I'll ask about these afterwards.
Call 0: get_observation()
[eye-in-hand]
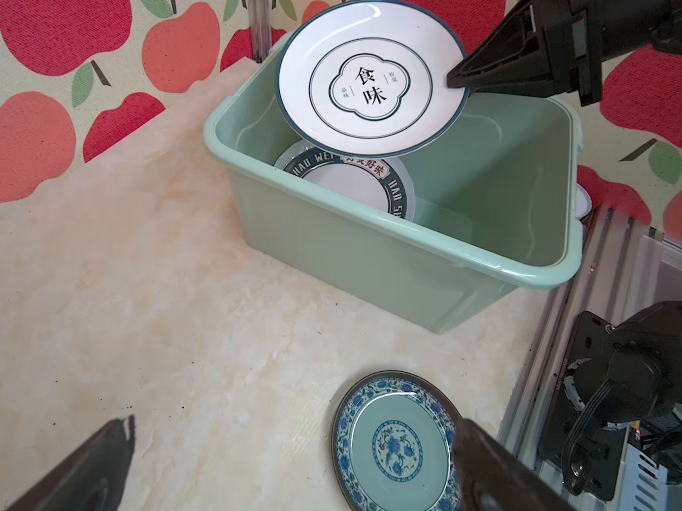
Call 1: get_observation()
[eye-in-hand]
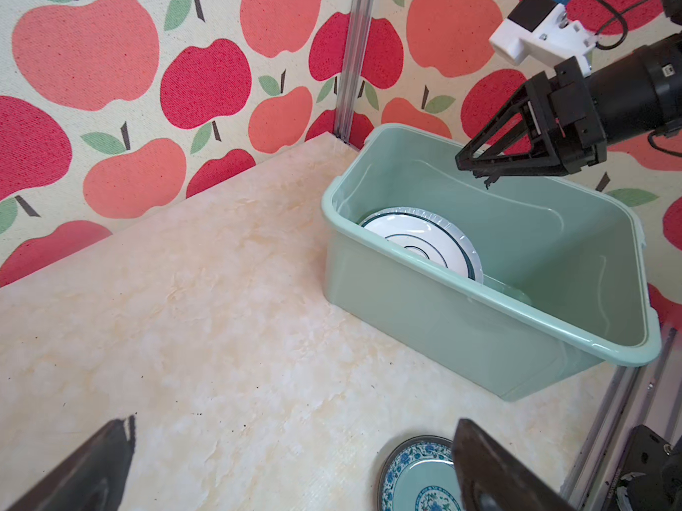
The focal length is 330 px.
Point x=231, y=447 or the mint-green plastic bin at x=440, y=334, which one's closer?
point x=231, y=447
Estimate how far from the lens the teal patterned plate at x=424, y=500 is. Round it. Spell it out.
forty-one centimetres
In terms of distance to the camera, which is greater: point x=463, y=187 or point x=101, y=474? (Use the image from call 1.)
point x=463, y=187
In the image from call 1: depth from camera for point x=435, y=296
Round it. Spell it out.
forty-one centimetres
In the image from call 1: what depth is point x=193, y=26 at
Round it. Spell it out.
fifty centimetres
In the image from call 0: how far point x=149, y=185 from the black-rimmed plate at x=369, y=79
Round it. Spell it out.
forty centimetres
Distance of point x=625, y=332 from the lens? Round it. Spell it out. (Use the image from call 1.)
thirty-eight centimetres
